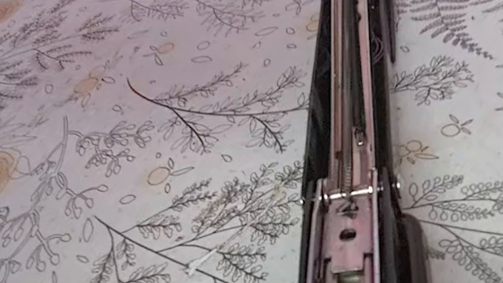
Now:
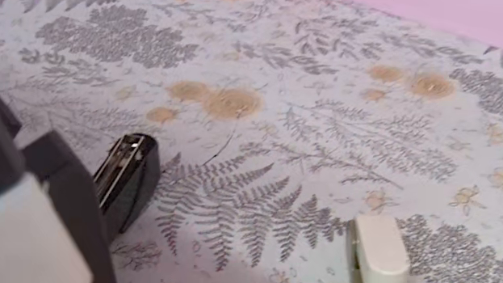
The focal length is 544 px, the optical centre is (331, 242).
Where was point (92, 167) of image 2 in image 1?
[288, 16]
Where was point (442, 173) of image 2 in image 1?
out of view
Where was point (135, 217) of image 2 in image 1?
[394, 40]
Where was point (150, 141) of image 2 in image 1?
out of view
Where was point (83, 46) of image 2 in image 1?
out of view
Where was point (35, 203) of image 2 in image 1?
moved
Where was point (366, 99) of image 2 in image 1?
out of view
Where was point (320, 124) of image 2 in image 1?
out of view
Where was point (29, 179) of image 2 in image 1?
moved
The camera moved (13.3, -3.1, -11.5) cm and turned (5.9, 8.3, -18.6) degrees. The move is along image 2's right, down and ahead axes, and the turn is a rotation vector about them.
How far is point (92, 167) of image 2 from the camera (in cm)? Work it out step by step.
Same point in image 1: (288, 16)
Lens distortion: small, but non-square pixels can throw off triangulation
Estimated depth ≈ 37.1 cm
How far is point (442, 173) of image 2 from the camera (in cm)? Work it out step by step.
Same point in image 1: out of view, so can't triangulate
Estimated depth ≈ 38.8 cm
